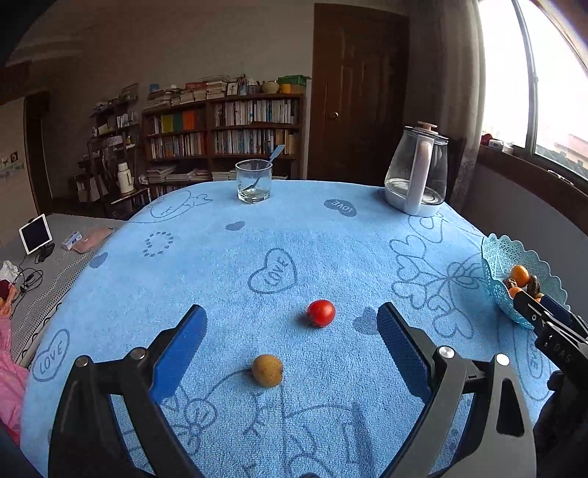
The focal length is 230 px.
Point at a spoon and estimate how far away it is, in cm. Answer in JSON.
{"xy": [278, 150], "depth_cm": 39.7}
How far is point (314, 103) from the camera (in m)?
1.703
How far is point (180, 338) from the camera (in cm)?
8.0
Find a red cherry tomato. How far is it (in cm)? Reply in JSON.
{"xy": [321, 311], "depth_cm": 20.9}
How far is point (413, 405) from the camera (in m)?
0.136
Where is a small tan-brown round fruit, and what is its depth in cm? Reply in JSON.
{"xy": [266, 369], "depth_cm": 15.3}
